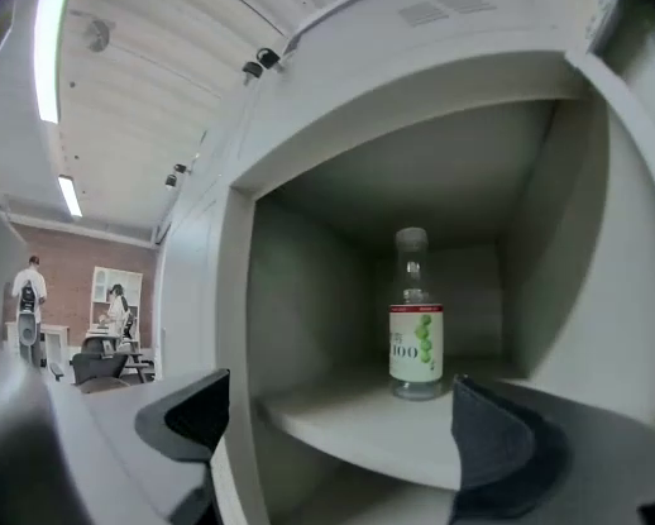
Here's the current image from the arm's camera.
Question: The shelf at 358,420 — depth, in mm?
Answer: 132 millimeters

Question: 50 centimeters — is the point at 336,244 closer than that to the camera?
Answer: yes

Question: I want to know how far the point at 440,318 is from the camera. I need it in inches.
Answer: 7.1 inches

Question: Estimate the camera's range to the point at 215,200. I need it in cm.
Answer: 17.8 centimeters

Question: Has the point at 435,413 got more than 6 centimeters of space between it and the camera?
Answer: yes

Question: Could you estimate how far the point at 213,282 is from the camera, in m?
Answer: 0.143 meters

